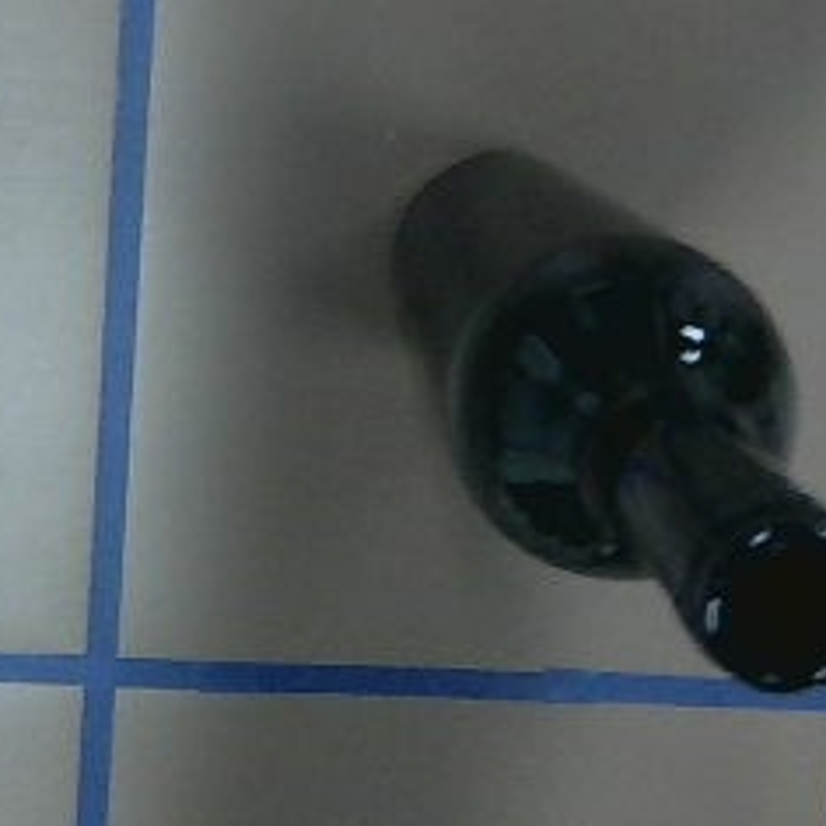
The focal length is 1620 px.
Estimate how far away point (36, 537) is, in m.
0.490
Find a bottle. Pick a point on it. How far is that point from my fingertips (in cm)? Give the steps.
Where the fingertips would meet: pixel (418, 782), depth ≈ 16.0 cm
Bottle: pixel (607, 369), depth ≈ 31.3 cm
Ahead = object depth - fingertip depth = 31.3 - 16.0 = 15.3 cm
Right of the fingertips ≈ 4.8 cm
Down from the fingertips ≈ -2.4 cm
Total distance = sqrt(ahead^2 + right^2 + down^2) = sqrt(15.3^2 + 4.8^2 + (-2.4)^2) = 16.2 cm
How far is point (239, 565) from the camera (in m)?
0.494
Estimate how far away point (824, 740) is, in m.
0.512
